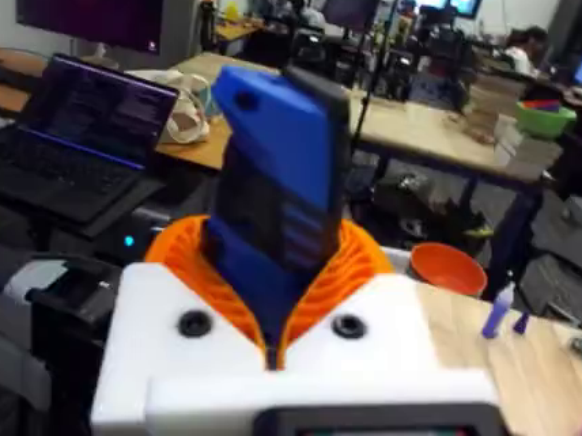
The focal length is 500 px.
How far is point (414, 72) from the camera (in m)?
2.923
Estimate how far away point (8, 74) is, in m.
1.717
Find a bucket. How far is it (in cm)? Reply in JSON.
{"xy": [442, 265], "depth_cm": 100.6}
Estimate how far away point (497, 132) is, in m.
2.282
